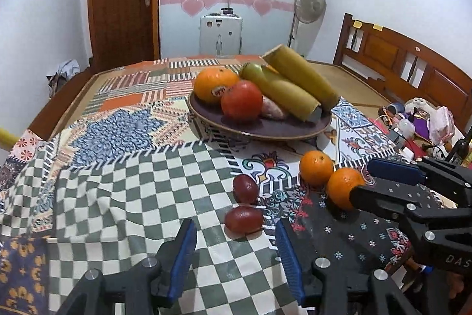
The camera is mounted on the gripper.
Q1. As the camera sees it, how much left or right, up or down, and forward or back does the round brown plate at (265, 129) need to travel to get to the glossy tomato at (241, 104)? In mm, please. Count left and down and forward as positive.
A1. (29, -23, -24)

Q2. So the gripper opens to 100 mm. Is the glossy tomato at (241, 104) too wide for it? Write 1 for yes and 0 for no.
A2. 0

